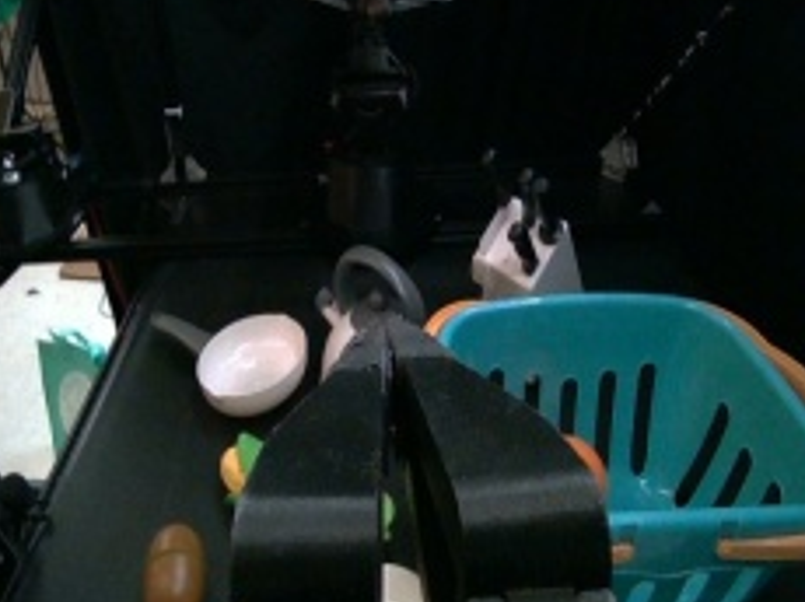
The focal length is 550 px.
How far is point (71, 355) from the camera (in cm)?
125.9
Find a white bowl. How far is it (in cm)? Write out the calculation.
Pixel: (257, 365)
Edges: (201, 390), (304, 339)
Size in the image = sqrt((304 - 201)^2 + (390 - 339)^2) = 115 px
Real size: about 11.5 cm
Distance = focal length * real size / size in the image = 550 * 11.5 / 115 = 55.0 cm
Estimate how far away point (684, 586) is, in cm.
34.3
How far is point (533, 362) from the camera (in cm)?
46.8
